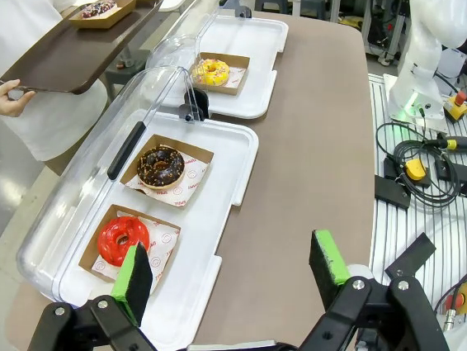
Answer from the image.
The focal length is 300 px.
If the brown cardboard box at pixel (90, 255) were picked up and set down at the white serving tray at pixel (176, 305), it would have traveled across the image to the right.
For the brown cardboard box at pixel (90, 255) to get to the chocolate sprinkled donut at pixel (162, 165), it must be dragged across the image to the right.
Vertical direction in the photo, the chocolate sprinkled donut at pixel (162, 165) to the red-glazed donut at pixel (125, 231): down.
